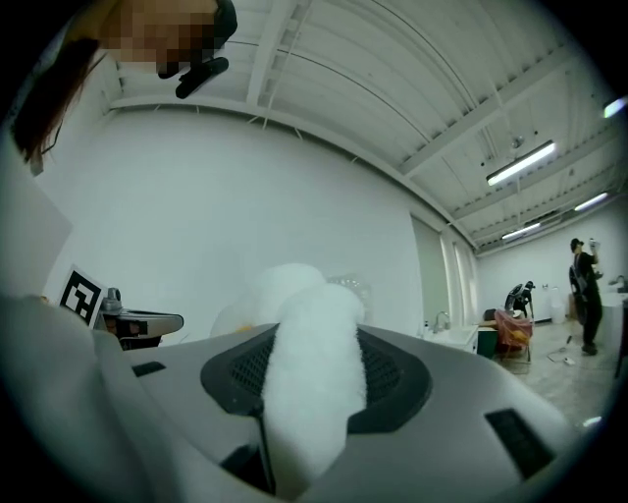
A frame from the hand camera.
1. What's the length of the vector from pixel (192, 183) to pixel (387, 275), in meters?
Approx. 1.659 m
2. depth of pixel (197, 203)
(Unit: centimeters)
Approx. 75.0 cm
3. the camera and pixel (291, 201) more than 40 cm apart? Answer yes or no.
Yes
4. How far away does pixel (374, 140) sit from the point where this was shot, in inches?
Approx. 54.3 in
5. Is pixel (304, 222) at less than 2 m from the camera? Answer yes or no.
Yes
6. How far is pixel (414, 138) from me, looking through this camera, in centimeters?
Approx. 124.2 cm
